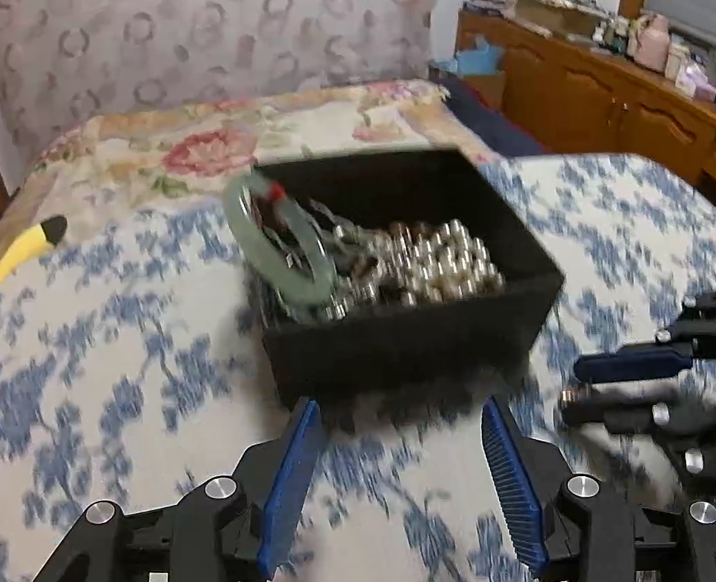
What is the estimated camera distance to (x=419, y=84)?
1351mm

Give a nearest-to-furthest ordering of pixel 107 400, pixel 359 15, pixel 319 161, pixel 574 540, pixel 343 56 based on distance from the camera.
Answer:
pixel 574 540, pixel 107 400, pixel 319 161, pixel 359 15, pixel 343 56

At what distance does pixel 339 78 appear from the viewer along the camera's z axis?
1.969 meters

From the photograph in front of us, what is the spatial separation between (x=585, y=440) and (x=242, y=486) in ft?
0.536

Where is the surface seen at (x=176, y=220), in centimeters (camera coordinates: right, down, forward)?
(-13.5, -5.2, 29.1)

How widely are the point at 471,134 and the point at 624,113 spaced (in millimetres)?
663

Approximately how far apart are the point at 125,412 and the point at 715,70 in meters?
1.901

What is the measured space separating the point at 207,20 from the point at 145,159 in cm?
105.4

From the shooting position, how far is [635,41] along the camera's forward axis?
4.044ft

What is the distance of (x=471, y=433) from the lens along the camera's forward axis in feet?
0.579

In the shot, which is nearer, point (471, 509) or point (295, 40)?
point (471, 509)

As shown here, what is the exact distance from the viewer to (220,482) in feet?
0.253

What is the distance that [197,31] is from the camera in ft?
5.133

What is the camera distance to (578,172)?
14.03 inches

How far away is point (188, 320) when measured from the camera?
224 millimetres

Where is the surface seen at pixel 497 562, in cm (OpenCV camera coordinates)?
(5.2, 10.7, 13.4)

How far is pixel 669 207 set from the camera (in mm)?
328

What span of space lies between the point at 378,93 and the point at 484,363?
1.289 m

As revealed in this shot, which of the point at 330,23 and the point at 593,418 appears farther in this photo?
the point at 330,23

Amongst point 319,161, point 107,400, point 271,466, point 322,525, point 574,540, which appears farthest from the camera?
point 319,161

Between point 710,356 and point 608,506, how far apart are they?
0.486 feet

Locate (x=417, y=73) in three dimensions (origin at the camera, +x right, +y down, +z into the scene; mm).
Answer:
(294, -1167, 2043)

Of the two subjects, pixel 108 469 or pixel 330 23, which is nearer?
pixel 108 469
